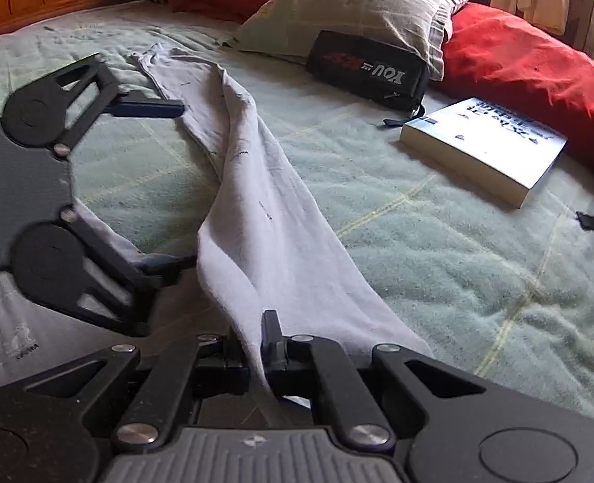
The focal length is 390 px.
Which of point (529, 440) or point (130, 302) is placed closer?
point (529, 440)

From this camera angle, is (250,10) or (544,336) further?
(250,10)

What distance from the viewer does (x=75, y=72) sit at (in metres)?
0.20

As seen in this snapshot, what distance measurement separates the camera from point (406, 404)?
7.2 centimetres

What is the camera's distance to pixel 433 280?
30.1 cm

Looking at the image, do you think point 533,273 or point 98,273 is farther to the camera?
point 533,273

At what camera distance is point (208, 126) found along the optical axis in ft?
1.48

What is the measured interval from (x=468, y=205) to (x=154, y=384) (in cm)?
38.8

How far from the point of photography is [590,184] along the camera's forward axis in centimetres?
48.9

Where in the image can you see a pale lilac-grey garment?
[251,194]

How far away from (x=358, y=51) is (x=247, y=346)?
603mm

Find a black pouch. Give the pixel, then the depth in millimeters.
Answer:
(367, 70), 579 millimeters

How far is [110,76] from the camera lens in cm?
21.3

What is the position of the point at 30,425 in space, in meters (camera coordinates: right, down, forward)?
(-0.045, 0.033, 0.051)

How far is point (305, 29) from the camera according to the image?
0.66 metres

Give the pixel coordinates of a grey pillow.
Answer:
(363,5)

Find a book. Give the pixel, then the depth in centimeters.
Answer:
[483, 148], 45.2 centimeters

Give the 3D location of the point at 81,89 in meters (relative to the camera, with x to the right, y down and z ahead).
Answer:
(-0.127, -0.092, 0.197)

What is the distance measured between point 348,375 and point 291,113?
470 mm

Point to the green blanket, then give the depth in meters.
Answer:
(450, 248), 0.335 meters

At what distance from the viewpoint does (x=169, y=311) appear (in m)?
0.24

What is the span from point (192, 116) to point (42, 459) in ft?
1.56
